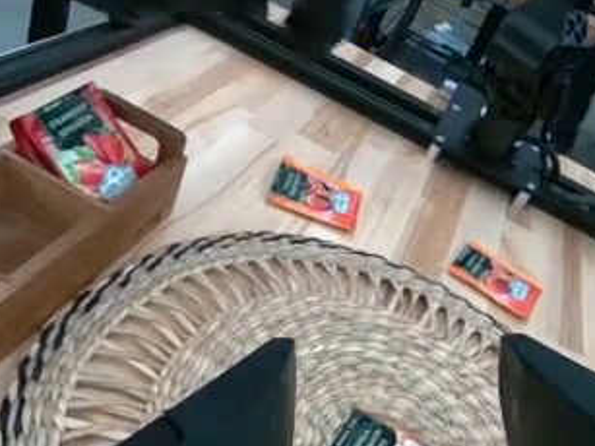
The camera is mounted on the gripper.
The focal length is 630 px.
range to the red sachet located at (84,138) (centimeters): 39.4
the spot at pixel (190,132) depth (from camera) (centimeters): 54.3
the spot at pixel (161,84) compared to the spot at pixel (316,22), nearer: spot at pixel (316,22)
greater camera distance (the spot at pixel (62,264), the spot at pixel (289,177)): spot at pixel (289,177)
